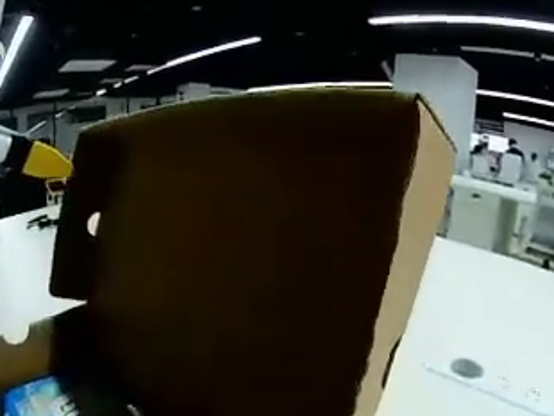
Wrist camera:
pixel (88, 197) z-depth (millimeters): 301
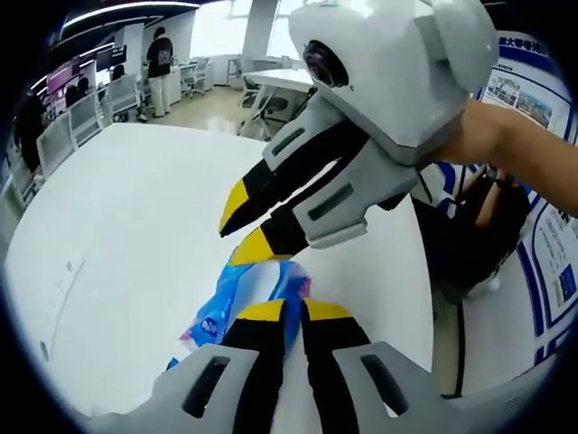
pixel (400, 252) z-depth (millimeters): 295
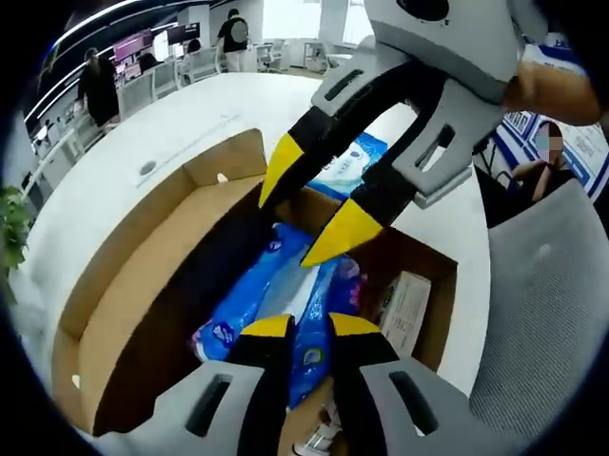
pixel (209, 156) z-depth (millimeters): 179
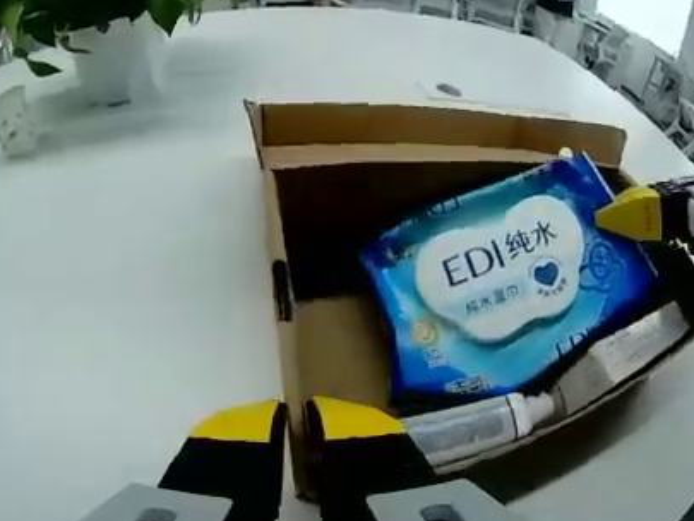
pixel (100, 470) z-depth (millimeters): 147
